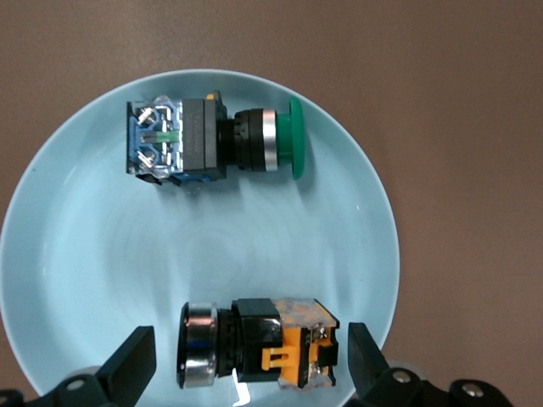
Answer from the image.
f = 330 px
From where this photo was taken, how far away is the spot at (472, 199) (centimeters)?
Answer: The camera is 17.8 cm from the spot at (472, 199).
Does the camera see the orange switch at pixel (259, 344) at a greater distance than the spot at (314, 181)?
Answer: No
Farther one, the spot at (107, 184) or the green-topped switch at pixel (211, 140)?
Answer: The spot at (107, 184) is farther.
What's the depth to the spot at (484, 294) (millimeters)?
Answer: The depth is 176 mm.
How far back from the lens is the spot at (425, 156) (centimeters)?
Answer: It's roughly 17.8 cm from the lens.
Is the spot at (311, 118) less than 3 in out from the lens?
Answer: No
